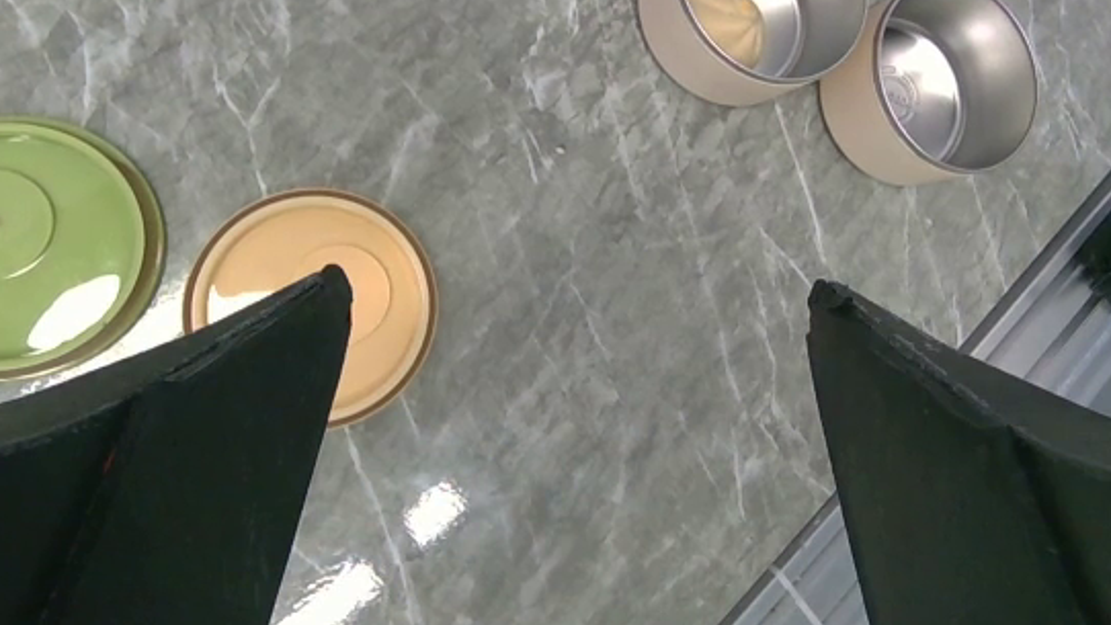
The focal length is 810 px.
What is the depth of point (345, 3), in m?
0.41
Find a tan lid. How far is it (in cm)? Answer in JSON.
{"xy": [285, 236], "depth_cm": 37.6}
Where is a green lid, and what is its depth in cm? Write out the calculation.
Pixel: (48, 214)
Edge pixels: (51, 126), (51, 365)
Apparent size = 365 - 126 = 239 px
Actual size ~ 10.4 cm
Depth = focal length * actual size / apparent size = 810 * 10.4 / 239 = 35.2 cm
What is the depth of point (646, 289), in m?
0.44
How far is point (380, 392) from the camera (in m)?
0.38
